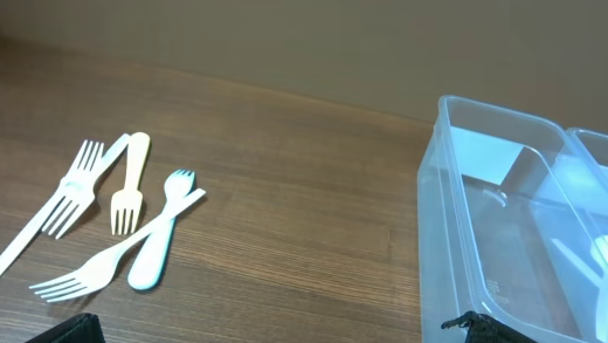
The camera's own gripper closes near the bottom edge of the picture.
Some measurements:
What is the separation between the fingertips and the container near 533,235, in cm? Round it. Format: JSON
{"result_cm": 41}
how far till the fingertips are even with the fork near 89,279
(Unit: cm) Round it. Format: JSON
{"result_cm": 15}
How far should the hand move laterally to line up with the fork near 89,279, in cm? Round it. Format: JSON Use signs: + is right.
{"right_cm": -14}
